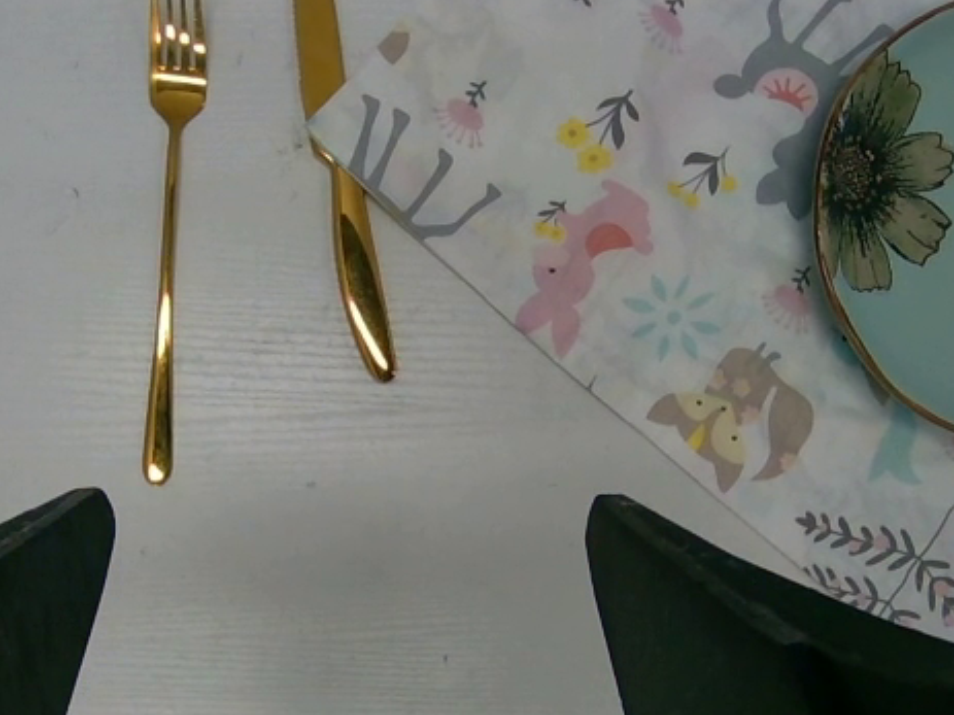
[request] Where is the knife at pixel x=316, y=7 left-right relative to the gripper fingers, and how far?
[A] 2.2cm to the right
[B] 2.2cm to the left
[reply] B
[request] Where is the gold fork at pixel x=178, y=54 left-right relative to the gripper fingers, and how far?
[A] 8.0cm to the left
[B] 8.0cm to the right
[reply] A
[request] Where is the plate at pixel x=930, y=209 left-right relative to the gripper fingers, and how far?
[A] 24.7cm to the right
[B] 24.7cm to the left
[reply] A
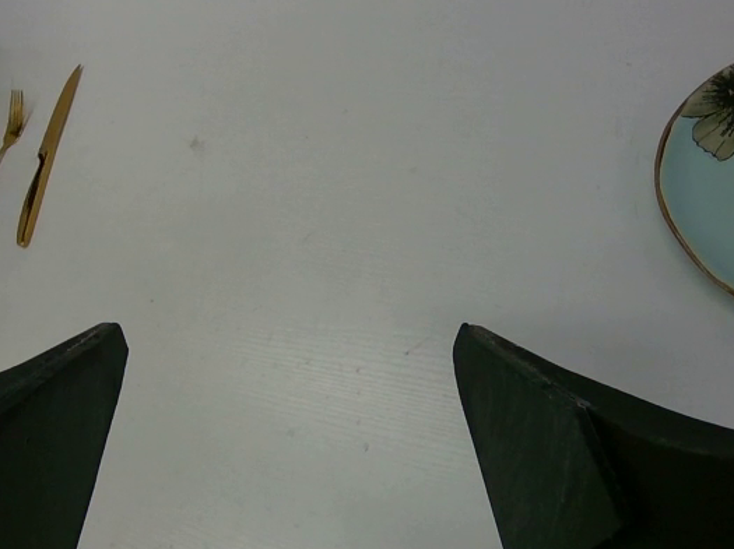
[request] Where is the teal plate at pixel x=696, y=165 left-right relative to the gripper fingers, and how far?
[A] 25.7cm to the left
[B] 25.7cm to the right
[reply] B
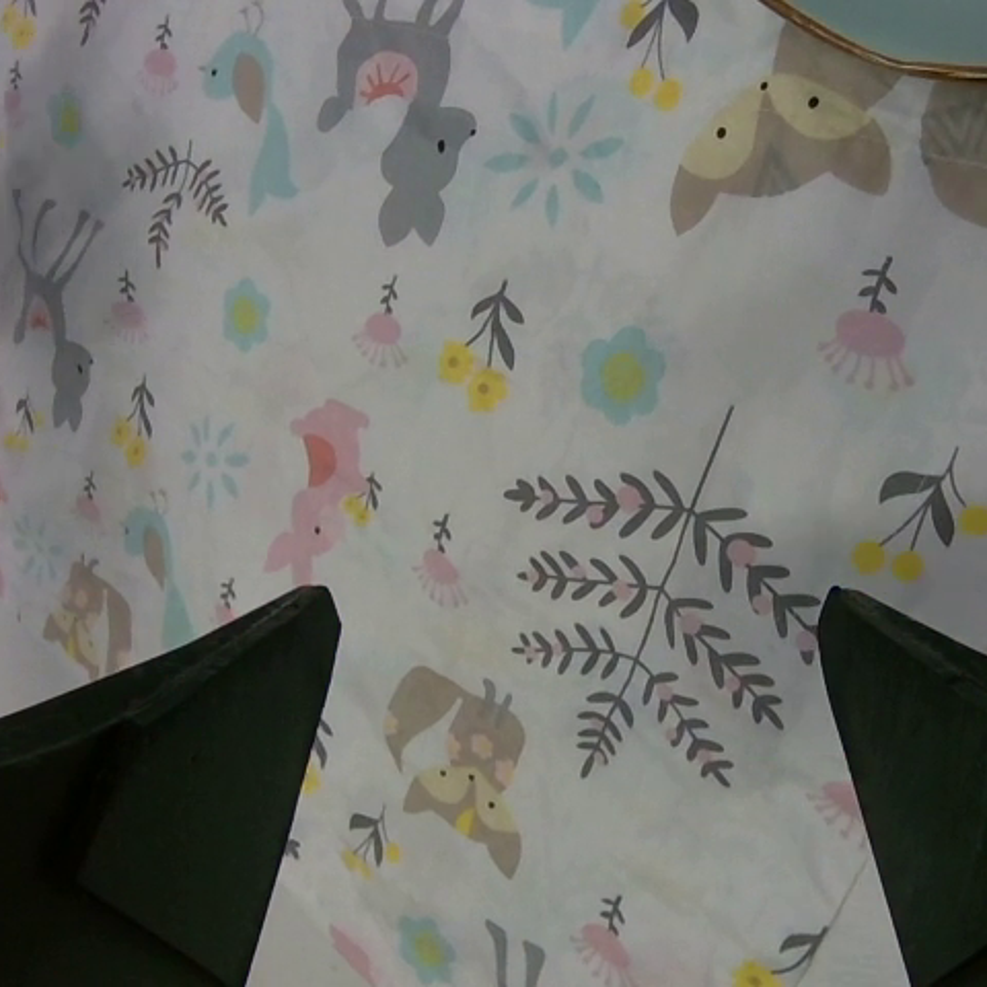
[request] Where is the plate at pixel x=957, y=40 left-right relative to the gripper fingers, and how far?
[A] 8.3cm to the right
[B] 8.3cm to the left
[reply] A
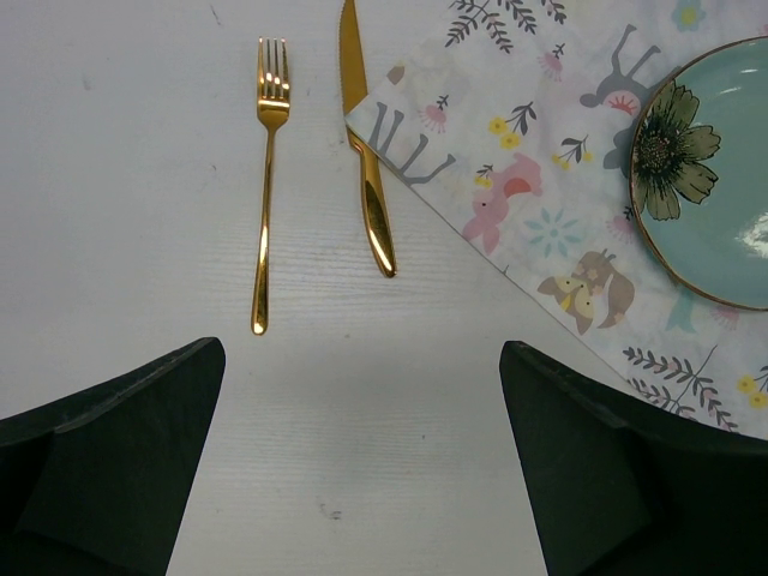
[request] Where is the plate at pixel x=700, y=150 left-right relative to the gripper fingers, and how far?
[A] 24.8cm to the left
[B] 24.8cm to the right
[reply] B
